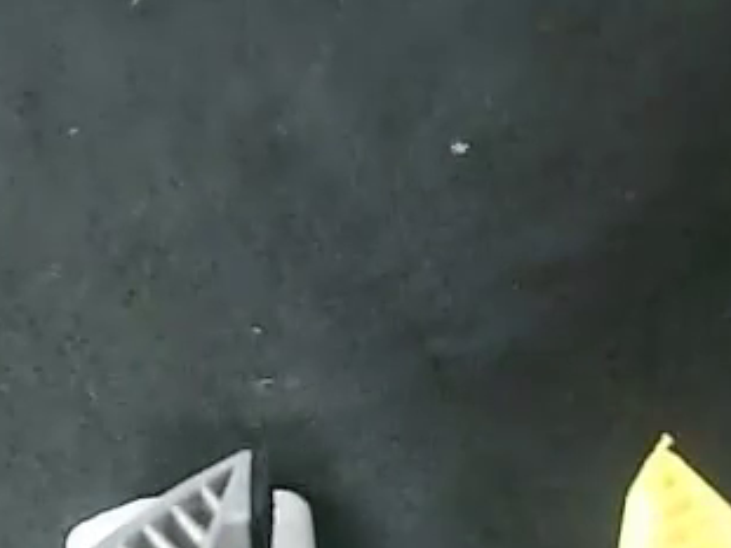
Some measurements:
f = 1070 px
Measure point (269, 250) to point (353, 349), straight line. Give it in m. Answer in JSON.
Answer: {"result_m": 0.019}
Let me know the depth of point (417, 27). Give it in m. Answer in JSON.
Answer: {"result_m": 0.152}
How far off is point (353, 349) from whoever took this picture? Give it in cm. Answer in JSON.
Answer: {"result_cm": 15.3}
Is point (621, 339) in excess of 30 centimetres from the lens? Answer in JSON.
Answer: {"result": false}
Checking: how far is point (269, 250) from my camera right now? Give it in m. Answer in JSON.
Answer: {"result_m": 0.156}
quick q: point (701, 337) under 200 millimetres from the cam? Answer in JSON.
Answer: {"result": true}
